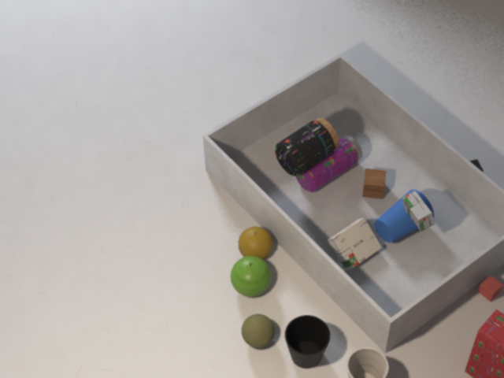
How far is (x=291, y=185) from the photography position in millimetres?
2231

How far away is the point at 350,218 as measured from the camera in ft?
7.128

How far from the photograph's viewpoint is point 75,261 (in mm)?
2118

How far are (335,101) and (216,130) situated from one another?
0.356m

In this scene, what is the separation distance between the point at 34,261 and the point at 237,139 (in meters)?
0.524

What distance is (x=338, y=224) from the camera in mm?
2164

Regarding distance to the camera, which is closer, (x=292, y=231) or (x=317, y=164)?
(x=292, y=231)

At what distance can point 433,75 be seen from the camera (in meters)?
2.437

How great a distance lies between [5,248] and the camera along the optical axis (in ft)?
7.027

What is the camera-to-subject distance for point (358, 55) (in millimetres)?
2483

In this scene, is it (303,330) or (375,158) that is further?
(375,158)

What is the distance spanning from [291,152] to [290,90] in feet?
0.728

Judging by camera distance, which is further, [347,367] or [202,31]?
[202,31]

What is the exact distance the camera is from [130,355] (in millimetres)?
1979

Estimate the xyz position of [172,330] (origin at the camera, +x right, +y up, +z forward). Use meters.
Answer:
(-0.162, -0.286, 2.012)

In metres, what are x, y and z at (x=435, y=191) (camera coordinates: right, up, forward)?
(0.410, -0.006, 2.214)

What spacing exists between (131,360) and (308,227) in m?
0.481
